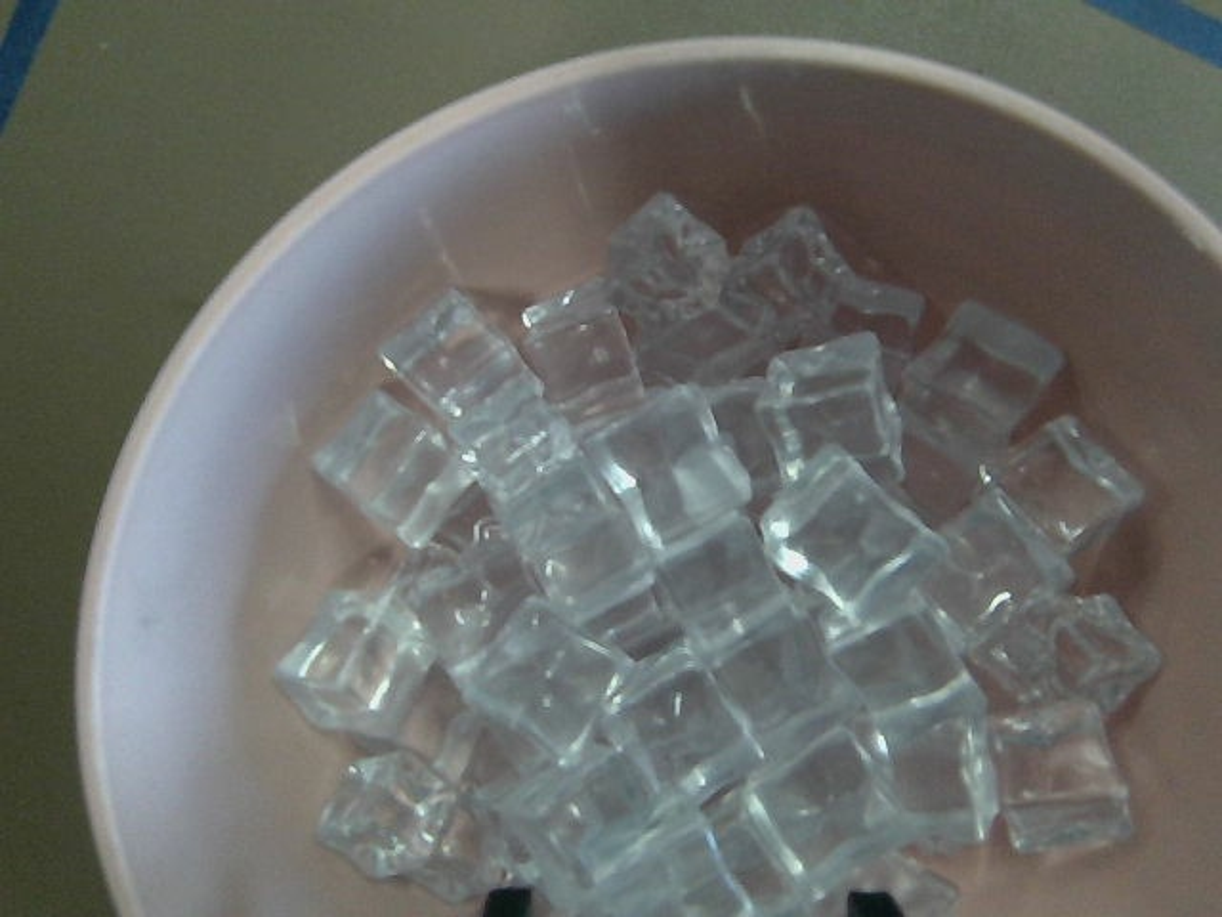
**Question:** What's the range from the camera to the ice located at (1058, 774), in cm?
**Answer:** 17.4

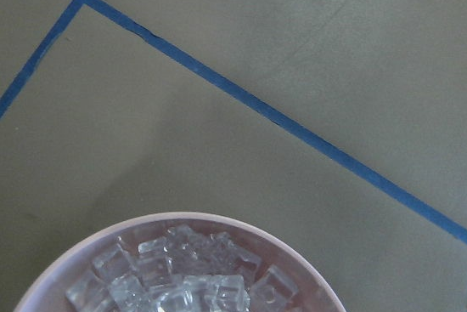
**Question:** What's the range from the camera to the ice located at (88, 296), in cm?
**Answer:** 25.8

